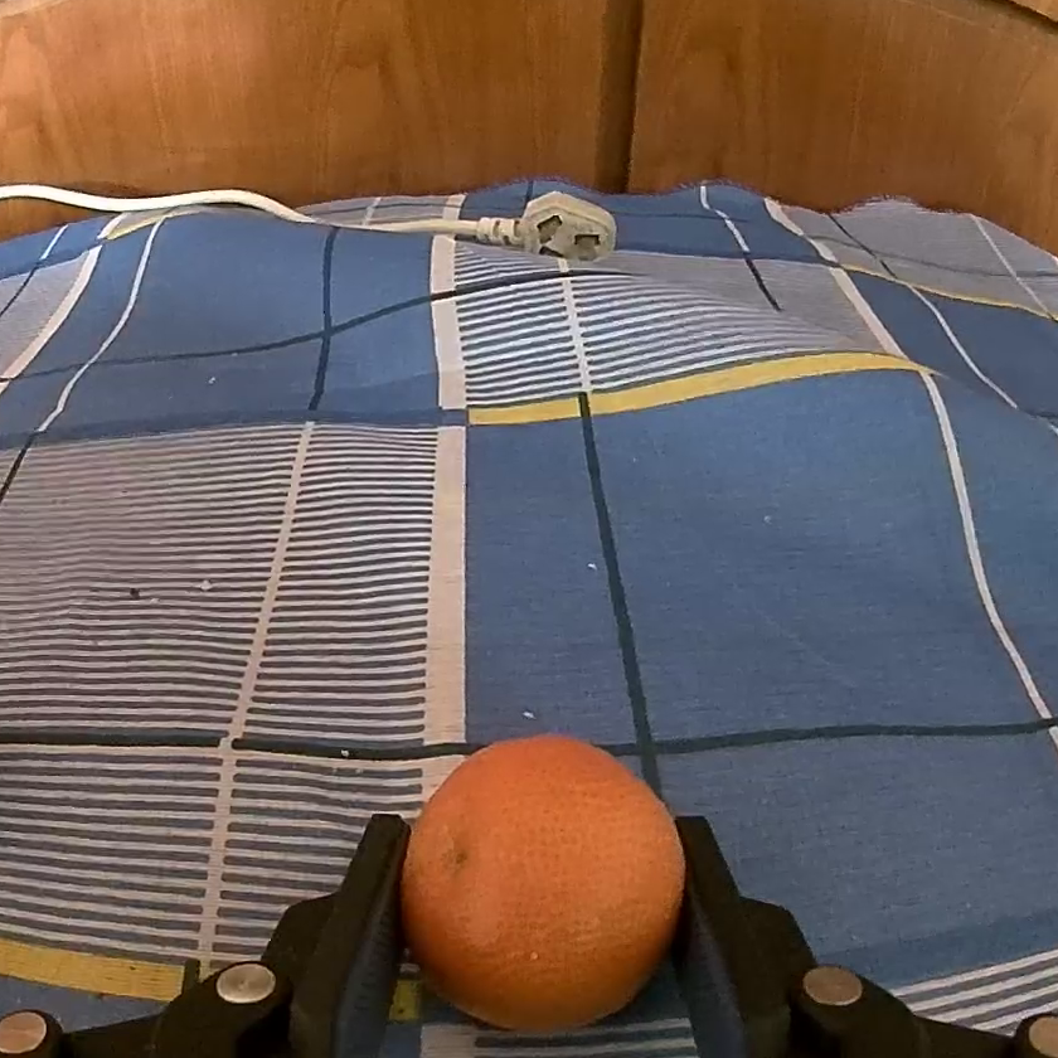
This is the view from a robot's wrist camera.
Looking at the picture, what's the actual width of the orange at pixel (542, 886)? 3.7 cm
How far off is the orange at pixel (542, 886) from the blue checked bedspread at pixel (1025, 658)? 13.6 cm
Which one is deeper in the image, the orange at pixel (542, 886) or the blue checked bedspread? The blue checked bedspread
